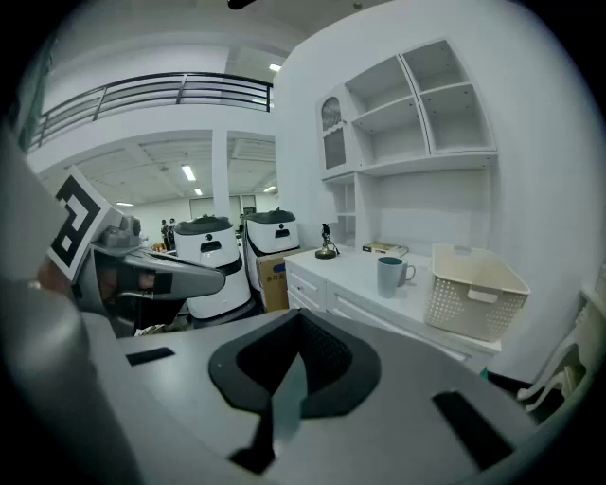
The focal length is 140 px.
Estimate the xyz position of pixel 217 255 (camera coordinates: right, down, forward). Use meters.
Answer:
(-0.732, 0.123, 1.092)

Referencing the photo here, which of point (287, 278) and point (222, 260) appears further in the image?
point (222, 260)

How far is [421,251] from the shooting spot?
2.348 feet

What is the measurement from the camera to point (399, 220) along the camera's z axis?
2.720ft

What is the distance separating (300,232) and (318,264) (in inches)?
42.93

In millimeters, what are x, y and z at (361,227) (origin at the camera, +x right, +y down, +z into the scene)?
(354, -80, 857)

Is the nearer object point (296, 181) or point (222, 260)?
point (222, 260)

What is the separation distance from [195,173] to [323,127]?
14.067 feet

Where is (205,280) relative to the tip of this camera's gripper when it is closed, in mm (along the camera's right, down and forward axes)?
(-89, -14, 14)

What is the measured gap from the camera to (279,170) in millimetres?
2064

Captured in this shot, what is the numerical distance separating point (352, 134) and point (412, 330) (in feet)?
3.181

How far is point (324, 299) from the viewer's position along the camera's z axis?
2.033 feet

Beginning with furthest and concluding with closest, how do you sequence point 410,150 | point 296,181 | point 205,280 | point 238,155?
point 238,155 > point 296,181 > point 410,150 > point 205,280

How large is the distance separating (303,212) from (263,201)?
3154mm

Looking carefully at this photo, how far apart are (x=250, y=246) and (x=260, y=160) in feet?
9.983

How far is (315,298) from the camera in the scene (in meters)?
0.677

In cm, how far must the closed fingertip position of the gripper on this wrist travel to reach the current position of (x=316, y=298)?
61.6

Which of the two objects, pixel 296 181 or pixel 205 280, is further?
pixel 296 181

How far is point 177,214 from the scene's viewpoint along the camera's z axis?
3624 mm

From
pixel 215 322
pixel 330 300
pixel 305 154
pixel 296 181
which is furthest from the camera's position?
pixel 296 181

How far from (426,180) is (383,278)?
2.285ft

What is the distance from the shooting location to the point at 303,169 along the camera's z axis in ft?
5.089

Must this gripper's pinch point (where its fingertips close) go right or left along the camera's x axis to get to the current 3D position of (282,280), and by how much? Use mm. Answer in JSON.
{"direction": "left", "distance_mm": 184}

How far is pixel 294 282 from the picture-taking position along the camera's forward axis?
846 mm

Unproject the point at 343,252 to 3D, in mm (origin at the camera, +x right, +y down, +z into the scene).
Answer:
(253, 77, 915)

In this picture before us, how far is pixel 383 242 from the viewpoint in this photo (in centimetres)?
94.2

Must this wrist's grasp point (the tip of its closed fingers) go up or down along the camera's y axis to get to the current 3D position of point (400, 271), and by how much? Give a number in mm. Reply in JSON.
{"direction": "down", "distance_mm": 39}
